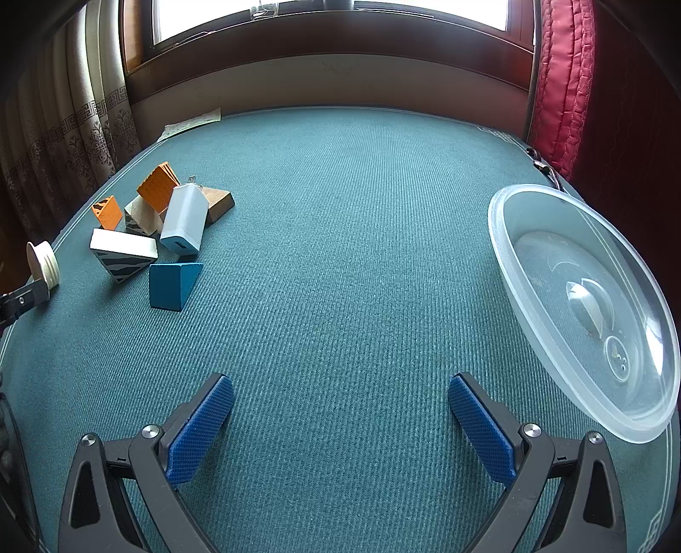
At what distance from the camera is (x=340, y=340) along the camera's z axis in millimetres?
129

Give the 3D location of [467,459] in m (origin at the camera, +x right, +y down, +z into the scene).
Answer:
(0.057, 0.072, 0.092)

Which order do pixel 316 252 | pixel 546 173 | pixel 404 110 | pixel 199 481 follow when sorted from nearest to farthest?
pixel 199 481, pixel 316 252, pixel 546 173, pixel 404 110

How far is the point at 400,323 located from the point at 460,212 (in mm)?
127

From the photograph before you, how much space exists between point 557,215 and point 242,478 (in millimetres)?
311

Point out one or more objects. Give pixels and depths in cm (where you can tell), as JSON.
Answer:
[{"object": "bowl", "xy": [583, 306]}, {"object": "blocks", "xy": [175, 286], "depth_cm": 13.7}]

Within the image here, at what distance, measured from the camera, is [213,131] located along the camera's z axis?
360mm

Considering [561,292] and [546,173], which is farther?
[546,173]

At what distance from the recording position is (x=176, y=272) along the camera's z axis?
0.14 meters

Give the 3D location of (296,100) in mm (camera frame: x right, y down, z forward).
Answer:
(-102, -447, 457)

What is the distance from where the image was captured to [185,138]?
1.185ft

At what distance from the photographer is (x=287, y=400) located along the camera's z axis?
111 mm

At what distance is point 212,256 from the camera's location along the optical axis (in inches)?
6.53

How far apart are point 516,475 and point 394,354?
8.3 cm

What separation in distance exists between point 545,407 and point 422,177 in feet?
0.73

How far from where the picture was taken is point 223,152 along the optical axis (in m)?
0.29

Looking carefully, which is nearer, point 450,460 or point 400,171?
point 450,460

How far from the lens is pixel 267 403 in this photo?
0.360ft
